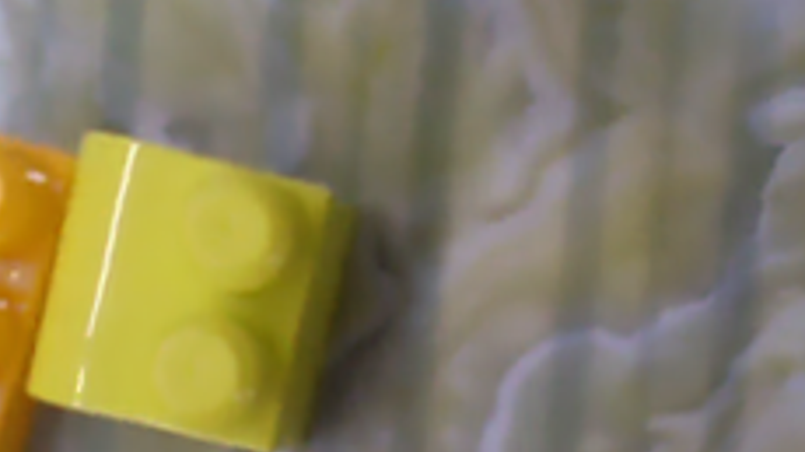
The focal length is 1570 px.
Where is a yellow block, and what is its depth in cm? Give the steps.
Position in the image: (204, 247)
Endpoints: (62, 265), (328, 327)
Apparent span = √((328 − 62)² + (327 − 265)²) = 273 px
Physical span ≈ 6.3 cm
Distance = focal length × physical span / apparent span = 1570 × 6.3 / 273 = 36.2 cm
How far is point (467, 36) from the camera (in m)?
0.40
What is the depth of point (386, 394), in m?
0.40
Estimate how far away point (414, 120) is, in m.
0.40
